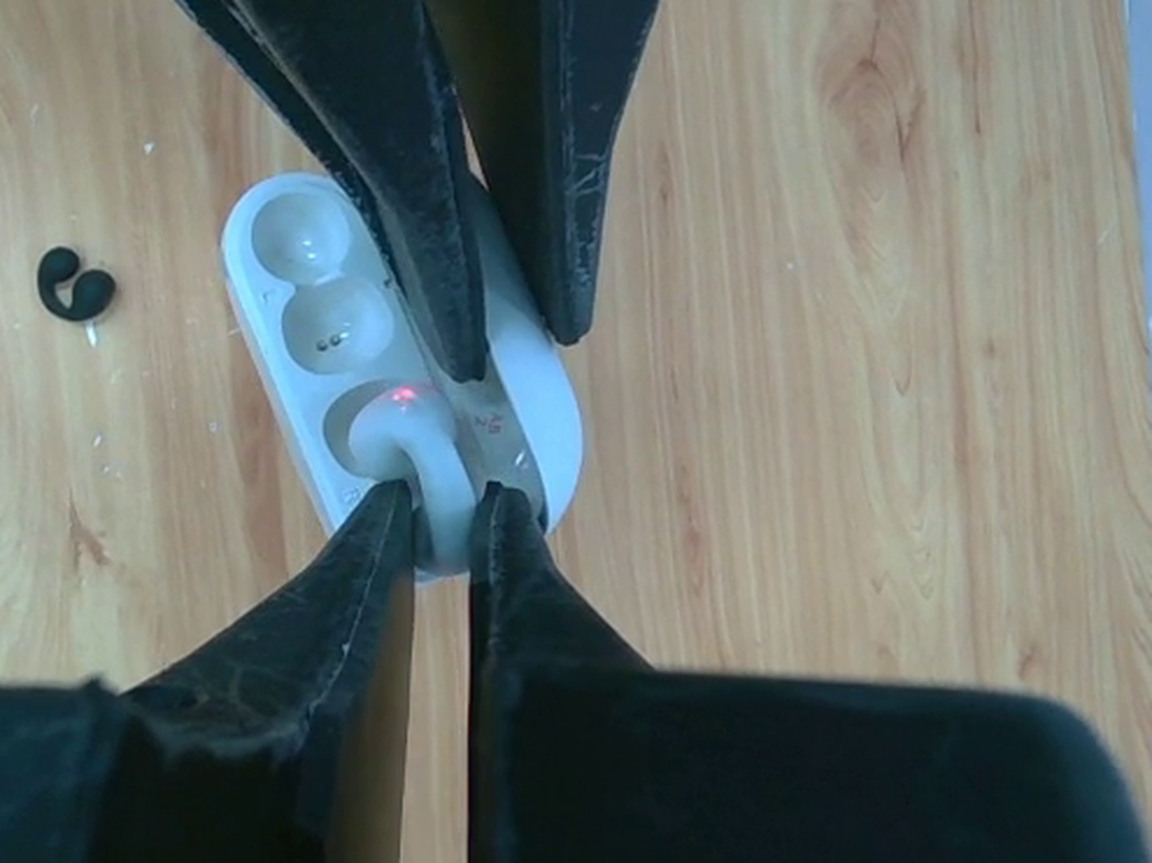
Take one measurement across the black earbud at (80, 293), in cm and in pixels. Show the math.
True size ≈ 2.6 cm
Edge pixels: (41, 268), (103, 308)
Apparent size = sqrt((103 - 41)^2 + (308 - 268)^2) = 74 px
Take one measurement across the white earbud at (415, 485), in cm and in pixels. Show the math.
True size ≈ 2.7 cm
Edge pixels: (390, 392), (440, 573)
Apparent size = sqrt((440 - 390)^2 + (573 - 392)^2) = 188 px
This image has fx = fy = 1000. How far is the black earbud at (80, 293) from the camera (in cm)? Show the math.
Depth = focal length * true size / apparent size = 1000 * 2.6 / 74 = 35.1 cm
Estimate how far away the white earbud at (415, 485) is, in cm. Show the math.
Depth = focal length * true size / apparent size = 1000 * 2.7 / 188 = 14.4 cm
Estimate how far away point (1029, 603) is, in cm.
47.3
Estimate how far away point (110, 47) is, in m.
0.36
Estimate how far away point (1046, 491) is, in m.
0.47
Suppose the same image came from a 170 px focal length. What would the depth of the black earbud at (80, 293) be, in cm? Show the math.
Depth = focal length * true size / apparent size = 170 * 2.6 / 74 = 6.0 cm
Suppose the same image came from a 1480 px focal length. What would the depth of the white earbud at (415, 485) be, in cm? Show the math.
Depth = focal length * true size / apparent size = 1480 * 2.7 / 188 = 21.3 cm
